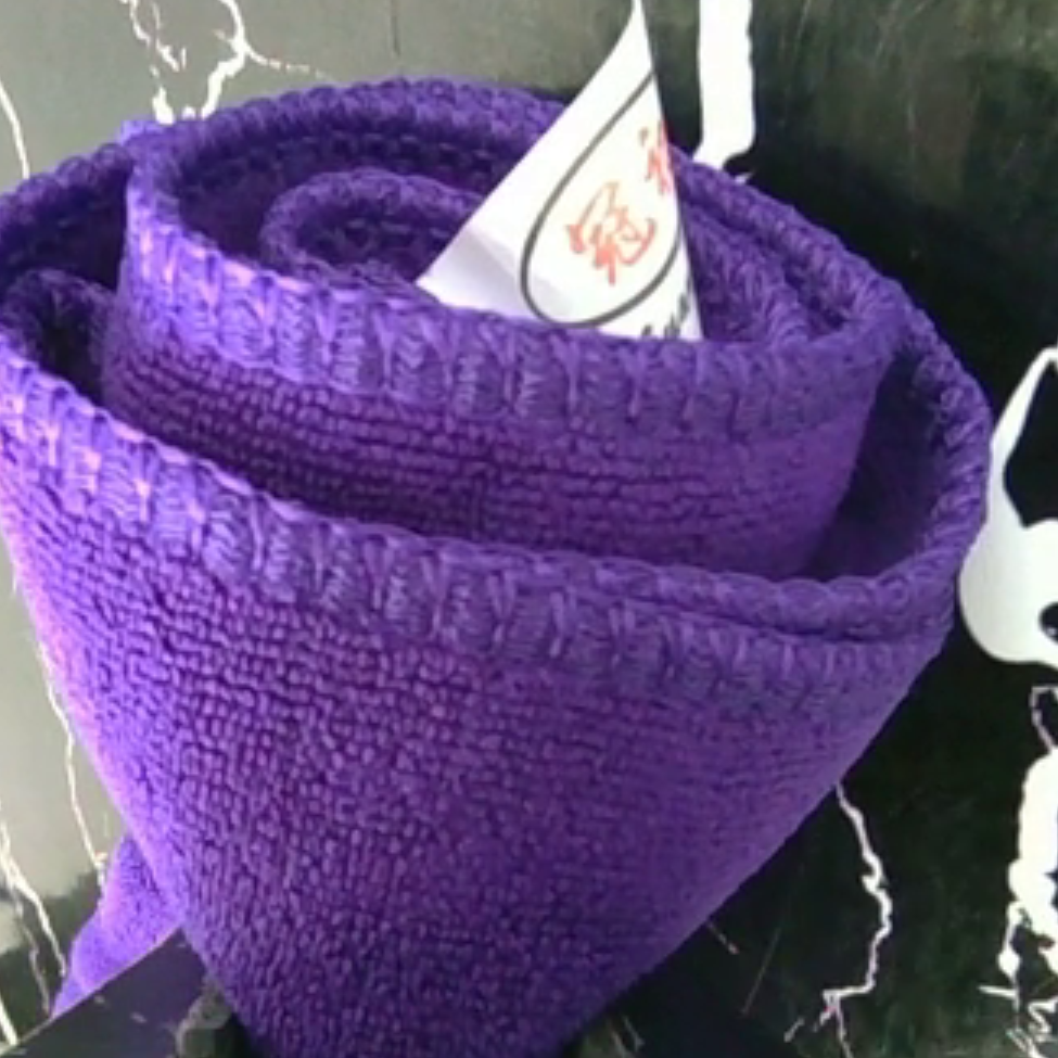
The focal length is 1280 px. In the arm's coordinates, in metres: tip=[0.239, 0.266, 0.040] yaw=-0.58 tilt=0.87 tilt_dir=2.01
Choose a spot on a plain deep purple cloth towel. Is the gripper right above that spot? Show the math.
Plain deep purple cloth towel: pixel (467, 629)
Spot straight below the gripper: (564, 785)
Gap right in the picture: about 0.049 m, ignoring height (the point only appears left of the landing spot because of the viewpoint)
Gap up in the picture: about 0.057 m
Picture right, in the arm's axes = (cos(yaw), sin(yaw)) = (cos(-0.58), sin(-0.58)) = (0.836, -0.548)
Picture up, in the arm's axes = (-sin(yaw), cos(yaw)) = (0.548, 0.836)
Move = gap right * picture right + gap up * picture up = 0.049 * (0.836, -0.548) + 0.057 * (0.548, 0.836) = (0.072, 0.021) m
New position = tip + move = (0.239, 0.266) + (0.072, 0.021) = (0.311, 0.287) m
Length of the move = sqrt(0.072^2 + 0.021^2) = 0.075 m
Lined up (within 0.02 m)? 0.075 >= 0.02, so no
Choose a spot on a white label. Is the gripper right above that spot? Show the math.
White label: pixel (577, 245)
Spot straight below the gripper: (564, 785)
Gap right in the picture: about 0.028 m
Gap up in the picture: about 0.072 m
Picture right, in the arm's axes = (cos(yaw), sin(yaw)) = (cos(-0.58), sin(-0.58)) = (0.836, -0.548)
Picture up, in the arm's axes = (-sin(yaw), cos(yaw)) = (0.548, 0.836)
Move = gap right * picture right + gap up * picture up = 0.028 * (0.836, -0.548) + 0.072 * (0.548, 0.836) = (0.063, 0.045) m
New position = tip + move = (0.239, 0.266) + (0.063, 0.045) = (0.302, 0.311) m
Length of the move = sqrt(0.063^2 + 0.045^2) = 0.077 m
Lined up (within 0.02 m)? 0.077 >= 0.02, so no
